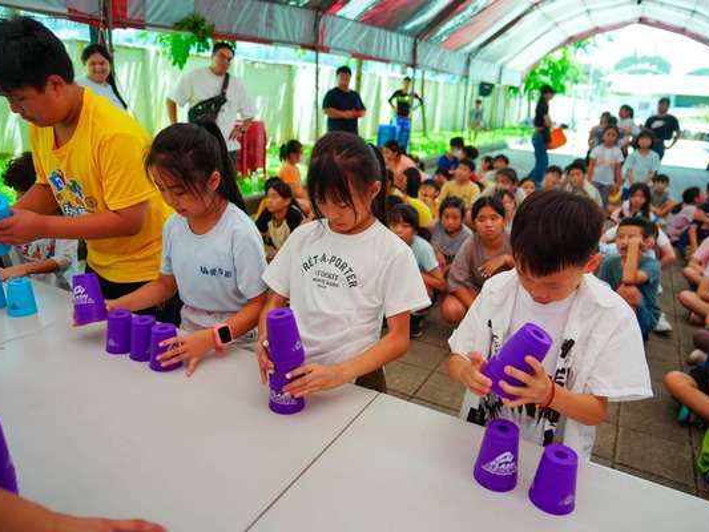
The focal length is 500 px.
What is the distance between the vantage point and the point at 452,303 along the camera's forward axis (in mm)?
3858

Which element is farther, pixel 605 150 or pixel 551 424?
pixel 605 150

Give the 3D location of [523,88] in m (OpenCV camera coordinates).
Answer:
(7.88, -8.28, 23.44)

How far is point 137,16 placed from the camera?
14.8 feet

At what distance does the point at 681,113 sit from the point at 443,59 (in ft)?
97.0

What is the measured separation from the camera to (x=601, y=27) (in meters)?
15.8

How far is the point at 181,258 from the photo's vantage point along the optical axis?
1790 millimetres

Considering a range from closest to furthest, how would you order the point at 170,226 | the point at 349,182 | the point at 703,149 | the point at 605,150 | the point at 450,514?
the point at 450,514 → the point at 349,182 → the point at 170,226 → the point at 605,150 → the point at 703,149

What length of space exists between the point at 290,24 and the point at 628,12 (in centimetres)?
1218

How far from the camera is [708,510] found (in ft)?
3.38

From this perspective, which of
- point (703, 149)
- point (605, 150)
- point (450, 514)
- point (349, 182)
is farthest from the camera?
point (703, 149)

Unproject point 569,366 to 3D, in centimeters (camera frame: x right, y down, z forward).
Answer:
(57, 27, 133)

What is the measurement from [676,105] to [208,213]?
41.1 metres

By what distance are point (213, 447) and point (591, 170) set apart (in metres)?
7.59

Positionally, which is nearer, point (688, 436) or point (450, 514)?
point (450, 514)

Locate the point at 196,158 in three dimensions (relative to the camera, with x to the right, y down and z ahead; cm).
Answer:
(-50, -34, 160)

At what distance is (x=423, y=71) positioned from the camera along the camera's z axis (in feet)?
35.3

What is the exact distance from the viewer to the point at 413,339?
379 centimetres

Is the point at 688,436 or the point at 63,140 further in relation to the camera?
the point at 688,436

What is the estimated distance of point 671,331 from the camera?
13.3ft

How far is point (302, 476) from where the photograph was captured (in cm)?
108

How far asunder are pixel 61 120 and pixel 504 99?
2400cm

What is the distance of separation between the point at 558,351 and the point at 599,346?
0.12 m
